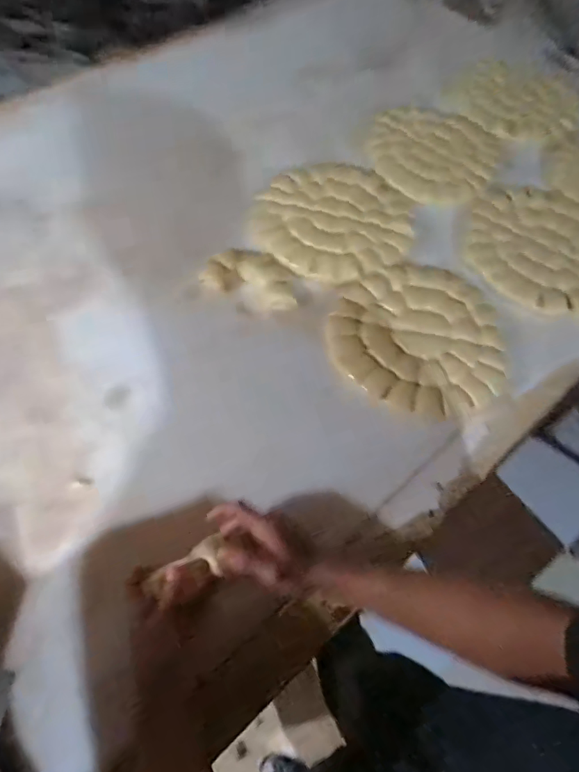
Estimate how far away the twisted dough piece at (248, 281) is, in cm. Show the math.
Opposite edges: (206, 262), (298, 305)
Actual span ≈ 17.3 cm
Span in the image = √((298 − 206)² + (305 − 262)²) = 102 px
Focal length ≈ 490 px
Depth = focal length × actual span ÷ span in the image = 490 × 17.3 ÷ 102 = 83.1 cm
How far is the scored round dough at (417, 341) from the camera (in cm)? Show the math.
Opposite edges: (325, 339), (502, 339)
Actual span ≈ 28.3 cm
Span in the image = 502 − 325 = 177 px
Depth = focal length × actual span ÷ span in the image = 490 × 28.3 ÷ 177 = 78.3 cm
